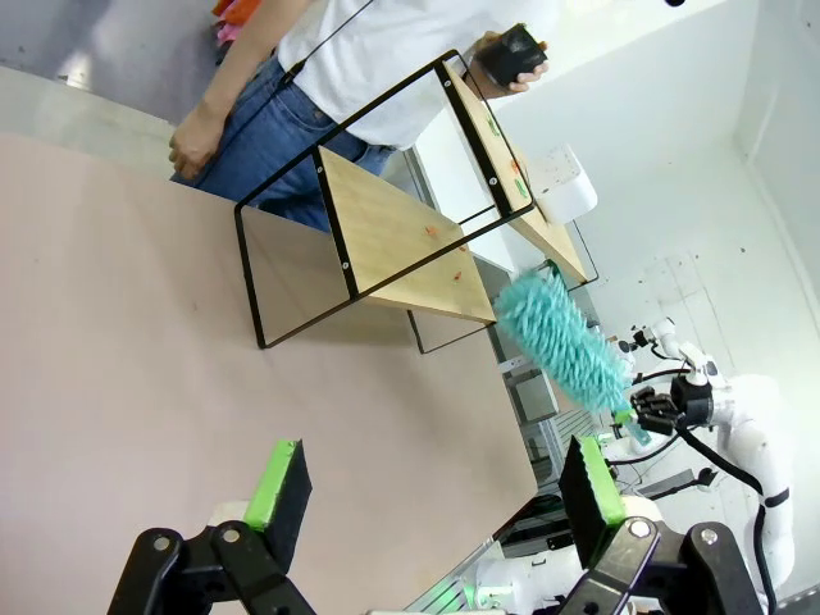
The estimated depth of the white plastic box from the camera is 52.4 cm.
